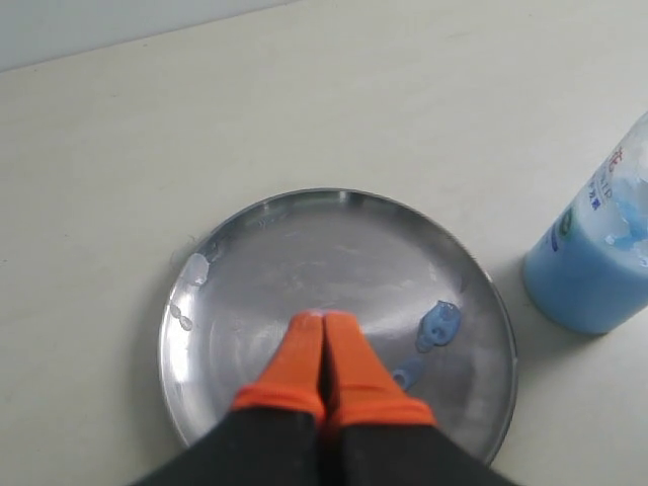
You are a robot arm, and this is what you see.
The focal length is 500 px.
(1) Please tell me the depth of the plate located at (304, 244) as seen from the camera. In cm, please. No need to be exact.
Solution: roughly 42 centimeters
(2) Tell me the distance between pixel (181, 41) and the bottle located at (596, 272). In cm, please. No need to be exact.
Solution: roughly 48 centimeters
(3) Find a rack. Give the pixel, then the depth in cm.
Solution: can't see any rack
